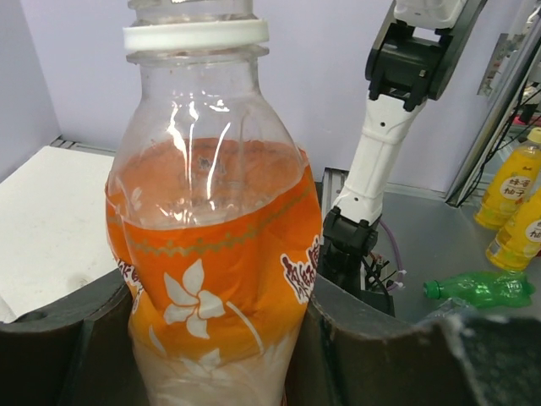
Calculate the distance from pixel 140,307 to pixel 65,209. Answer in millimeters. 782mm
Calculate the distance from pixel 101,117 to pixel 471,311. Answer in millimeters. 923mm
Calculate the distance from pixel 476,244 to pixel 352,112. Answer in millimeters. 373mm
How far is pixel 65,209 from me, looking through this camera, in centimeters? 74.3cm
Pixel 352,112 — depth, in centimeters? 82.4cm
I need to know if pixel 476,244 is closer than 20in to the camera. no
